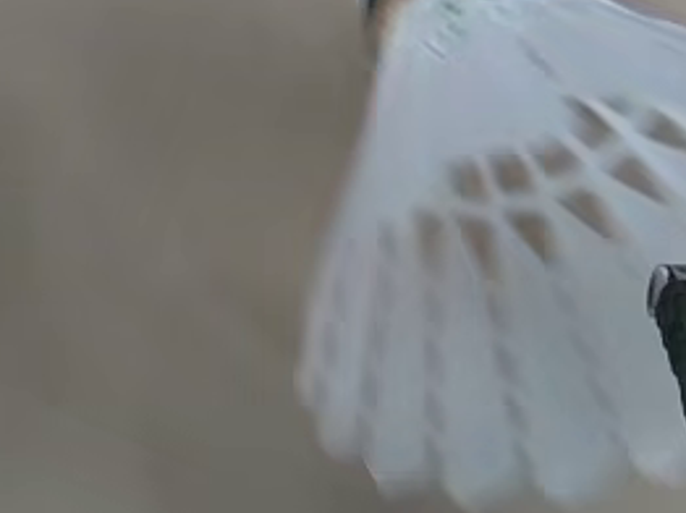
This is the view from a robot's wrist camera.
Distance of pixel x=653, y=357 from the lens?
Close to 0.119 metres.
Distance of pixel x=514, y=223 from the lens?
Close to 0.126 metres.
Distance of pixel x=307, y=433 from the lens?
Close to 0.123 metres.
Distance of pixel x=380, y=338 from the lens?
Close to 0.128 metres.
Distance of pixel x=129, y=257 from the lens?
Close to 0.133 metres.
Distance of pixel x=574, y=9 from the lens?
Close to 0.134 metres.
